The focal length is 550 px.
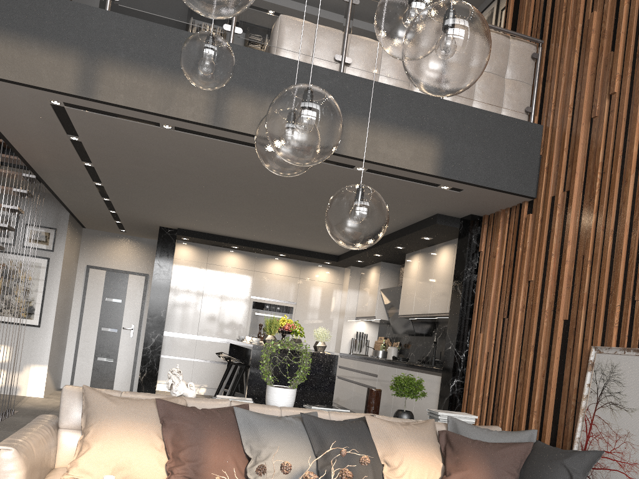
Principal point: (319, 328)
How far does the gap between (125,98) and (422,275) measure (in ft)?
12.9

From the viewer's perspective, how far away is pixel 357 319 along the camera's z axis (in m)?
8.74

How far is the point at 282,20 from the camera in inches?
157

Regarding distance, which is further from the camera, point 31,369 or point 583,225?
point 31,369

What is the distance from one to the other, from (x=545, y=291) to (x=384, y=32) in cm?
292

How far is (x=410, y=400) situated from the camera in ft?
19.6

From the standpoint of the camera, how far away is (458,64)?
1409 mm

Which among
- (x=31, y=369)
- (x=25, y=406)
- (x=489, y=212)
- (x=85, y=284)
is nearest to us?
(x=489, y=212)

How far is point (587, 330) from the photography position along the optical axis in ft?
12.1

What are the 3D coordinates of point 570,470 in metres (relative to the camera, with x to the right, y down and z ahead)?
(1.42, 0.81, 3.09)

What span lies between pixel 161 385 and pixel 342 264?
3.36 metres

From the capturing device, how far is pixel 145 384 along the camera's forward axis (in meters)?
7.88

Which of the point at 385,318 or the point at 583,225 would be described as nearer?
the point at 583,225

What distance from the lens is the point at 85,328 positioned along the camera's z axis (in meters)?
8.95

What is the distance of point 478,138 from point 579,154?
0.75m

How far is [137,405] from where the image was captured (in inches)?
120

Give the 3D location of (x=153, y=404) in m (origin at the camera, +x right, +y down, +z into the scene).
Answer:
(-0.94, 0.43, 3.10)

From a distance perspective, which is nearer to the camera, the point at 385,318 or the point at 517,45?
the point at 517,45

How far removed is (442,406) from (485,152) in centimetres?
233

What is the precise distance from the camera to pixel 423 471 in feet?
10.9

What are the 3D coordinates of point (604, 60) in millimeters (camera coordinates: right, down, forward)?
(2031, -1905, 3886)

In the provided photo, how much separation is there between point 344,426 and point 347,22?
9.84 ft

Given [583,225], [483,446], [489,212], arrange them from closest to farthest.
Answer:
[483,446], [583,225], [489,212]
